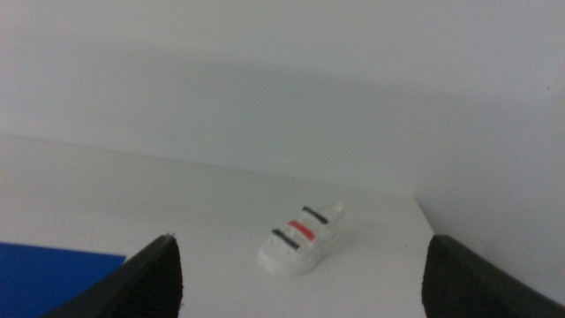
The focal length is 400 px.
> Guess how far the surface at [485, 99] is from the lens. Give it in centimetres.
~60.4 centimetres
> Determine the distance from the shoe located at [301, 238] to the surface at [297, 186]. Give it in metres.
~0.200 metres
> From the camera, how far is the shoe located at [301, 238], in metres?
~0.436 metres
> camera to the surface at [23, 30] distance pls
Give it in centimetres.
~59.0 centimetres
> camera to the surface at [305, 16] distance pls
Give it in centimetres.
~56.5 centimetres
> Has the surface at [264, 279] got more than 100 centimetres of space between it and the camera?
No
